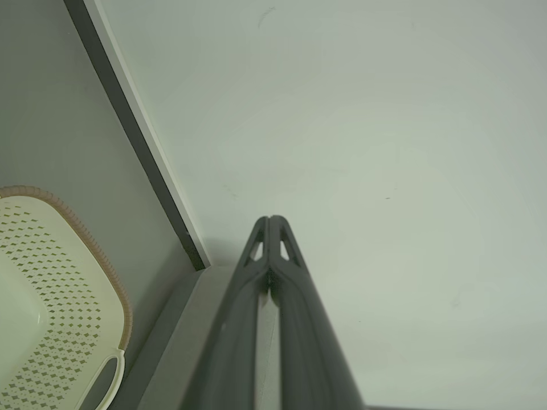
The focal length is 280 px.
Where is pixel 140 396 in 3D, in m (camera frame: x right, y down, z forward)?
(-0.255, 0.368, 0.496)

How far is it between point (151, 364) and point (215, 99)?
22.35 inches

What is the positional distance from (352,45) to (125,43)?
0.424 metres

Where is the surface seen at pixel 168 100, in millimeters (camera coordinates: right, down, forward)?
(-224, -225, 592)

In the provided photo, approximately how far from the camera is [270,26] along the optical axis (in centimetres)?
49.0

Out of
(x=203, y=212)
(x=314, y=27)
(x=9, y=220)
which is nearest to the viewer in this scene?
(x=9, y=220)

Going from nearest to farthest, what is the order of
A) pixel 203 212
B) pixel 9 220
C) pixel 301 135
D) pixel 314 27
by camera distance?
pixel 9 220 → pixel 314 27 → pixel 301 135 → pixel 203 212

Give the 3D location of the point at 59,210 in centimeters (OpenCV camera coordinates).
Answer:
(-27.3, 0.6, 33.9)

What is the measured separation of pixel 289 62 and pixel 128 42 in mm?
309

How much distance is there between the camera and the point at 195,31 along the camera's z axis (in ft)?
1.646

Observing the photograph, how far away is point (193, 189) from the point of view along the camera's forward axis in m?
0.744

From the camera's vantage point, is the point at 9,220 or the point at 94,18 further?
the point at 94,18

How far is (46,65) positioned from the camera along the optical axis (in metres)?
0.456

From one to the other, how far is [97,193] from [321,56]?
521 mm

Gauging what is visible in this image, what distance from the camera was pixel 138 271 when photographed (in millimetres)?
682

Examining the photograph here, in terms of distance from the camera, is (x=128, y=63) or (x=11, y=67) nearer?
(x=11, y=67)

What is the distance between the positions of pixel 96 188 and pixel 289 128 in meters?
0.423

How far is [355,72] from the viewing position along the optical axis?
0.503m

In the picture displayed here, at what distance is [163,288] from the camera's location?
2.513 feet

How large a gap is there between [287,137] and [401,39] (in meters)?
0.260

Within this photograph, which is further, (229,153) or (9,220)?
(229,153)

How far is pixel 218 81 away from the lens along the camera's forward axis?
0.559m

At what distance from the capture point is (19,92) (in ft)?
1.348
